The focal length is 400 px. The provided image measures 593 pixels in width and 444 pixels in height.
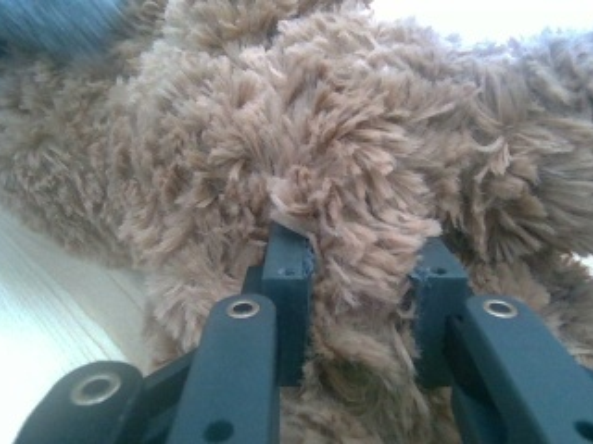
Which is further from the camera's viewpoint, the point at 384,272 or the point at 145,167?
the point at 145,167

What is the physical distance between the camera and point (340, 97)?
0.293ft

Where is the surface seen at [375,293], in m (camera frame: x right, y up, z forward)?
(0.016, -0.014, 0.080)

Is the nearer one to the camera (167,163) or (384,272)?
(384,272)

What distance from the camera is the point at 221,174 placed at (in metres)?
0.100

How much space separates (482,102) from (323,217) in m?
0.044

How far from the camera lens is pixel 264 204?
95 mm

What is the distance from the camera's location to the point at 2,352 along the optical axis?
183 millimetres

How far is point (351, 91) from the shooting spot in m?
0.089

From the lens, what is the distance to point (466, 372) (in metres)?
0.069

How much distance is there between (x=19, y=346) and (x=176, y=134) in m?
0.145

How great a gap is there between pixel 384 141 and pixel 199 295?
0.189 ft

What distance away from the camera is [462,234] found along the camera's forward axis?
0.094 metres

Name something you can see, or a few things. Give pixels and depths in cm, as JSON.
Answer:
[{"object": "bear", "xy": [365, 139], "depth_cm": 8.7}, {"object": "fur", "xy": [338, 139], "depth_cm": 8.8}]

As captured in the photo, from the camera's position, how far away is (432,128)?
0.089 metres

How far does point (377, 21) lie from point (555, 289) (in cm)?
8.4

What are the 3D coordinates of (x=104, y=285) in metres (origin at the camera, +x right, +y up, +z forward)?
(-0.095, -0.032, 0.204)
